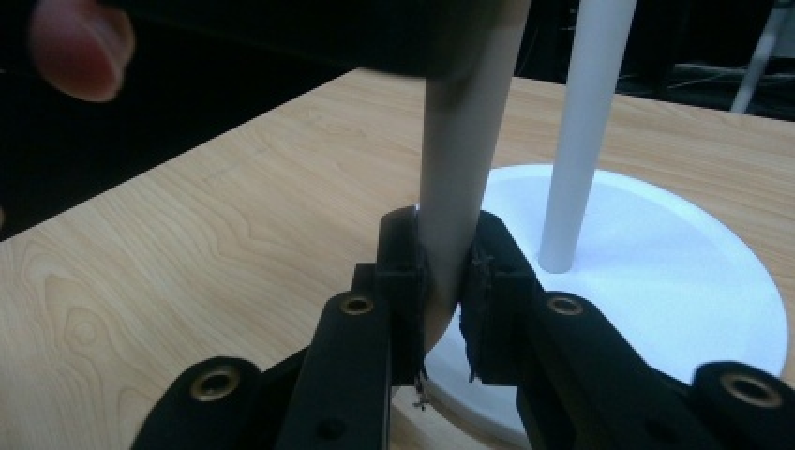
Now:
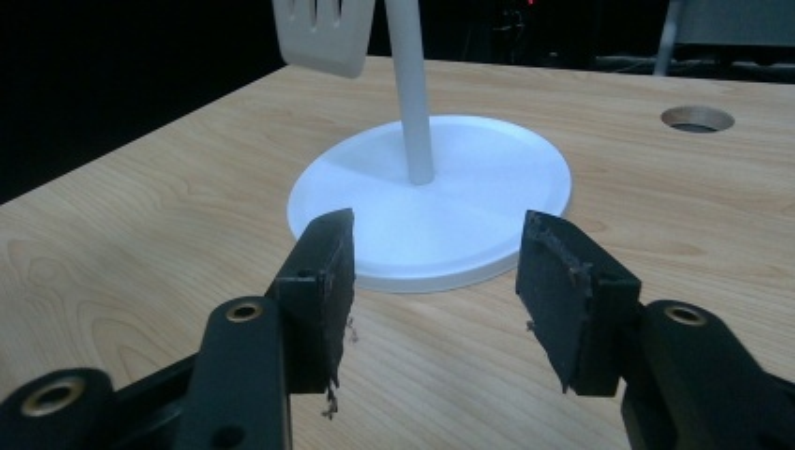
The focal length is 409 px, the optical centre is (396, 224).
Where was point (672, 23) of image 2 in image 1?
[771, 33]
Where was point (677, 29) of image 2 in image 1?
[776, 40]
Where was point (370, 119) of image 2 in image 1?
hidden
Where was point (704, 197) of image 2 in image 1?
out of view
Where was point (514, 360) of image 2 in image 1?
out of view
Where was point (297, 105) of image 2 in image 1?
[371, 125]
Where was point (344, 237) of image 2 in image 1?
on the gripper
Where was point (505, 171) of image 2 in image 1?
[671, 267]
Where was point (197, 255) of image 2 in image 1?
[265, 338]
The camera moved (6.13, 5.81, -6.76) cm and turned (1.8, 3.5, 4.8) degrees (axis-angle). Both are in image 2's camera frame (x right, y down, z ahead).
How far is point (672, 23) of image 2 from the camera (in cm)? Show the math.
Same point in image 1: (771, 33)
Lens distortion: small
Corrected for the turn = (771, 33) rotated by (-1.8, -3.5, -4.8) degrees = (707, 30)
Parallax in x = 707 - 672 = 35 px
Pixels from centre = 707 - 396 = 311 px
Depth = (focal length · move right - pixels from centre · move ahead) / parallax = (409 · 6.13 - 311 · (-6.76)) / 35 = (2507.17 - (-2102.36)) / 35 = 4609.53 / 35 = 131.7 cm
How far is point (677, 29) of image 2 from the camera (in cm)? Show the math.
Same point in image 1: (776, 40)
Lens distortion: small
Corrected for the turn = (776, 40) rotated by (-1.8, -3.5, -4.8) degrees = (712, 36)
Parallax in x = 712 - 677 = 35 px
Pixels from centre = 712 - 396 = 316 px
Depth = (focal length · move right - pixels from centre · move ahead) / parallax = (409 · 6.13 - 316 · (-6.76)) / 35 = (2507.17 - (-2136.16)) / 35 = 4643.33 / 35 = 132.7 cm
